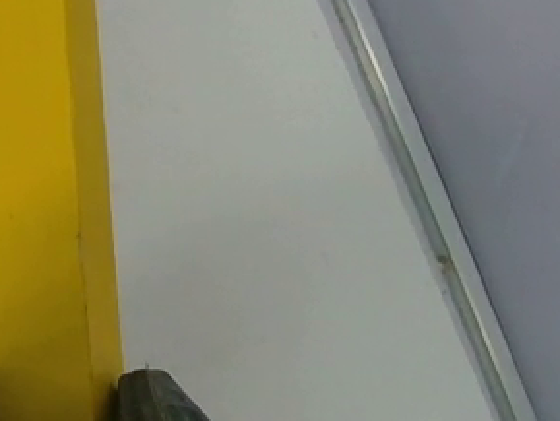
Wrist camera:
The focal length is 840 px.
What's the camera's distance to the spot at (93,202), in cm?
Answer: 12.9 centimetres from the camera.
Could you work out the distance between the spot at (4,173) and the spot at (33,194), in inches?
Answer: They're about 0.2 inches apart.
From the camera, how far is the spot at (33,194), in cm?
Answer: 12.1 centimetres, roughly.
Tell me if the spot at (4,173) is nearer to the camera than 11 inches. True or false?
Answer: True
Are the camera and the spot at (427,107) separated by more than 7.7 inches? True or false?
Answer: True
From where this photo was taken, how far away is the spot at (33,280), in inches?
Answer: About 4.7 inches.
